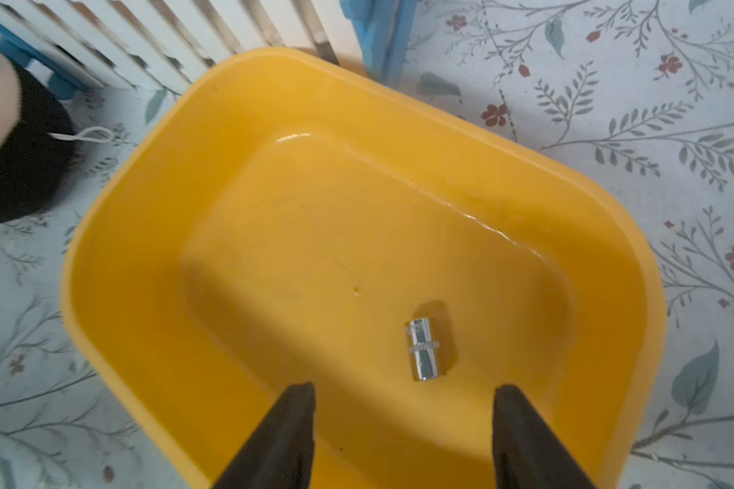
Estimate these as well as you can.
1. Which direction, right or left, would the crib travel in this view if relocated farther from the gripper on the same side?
left
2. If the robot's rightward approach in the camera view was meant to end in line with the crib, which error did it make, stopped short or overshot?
overshot
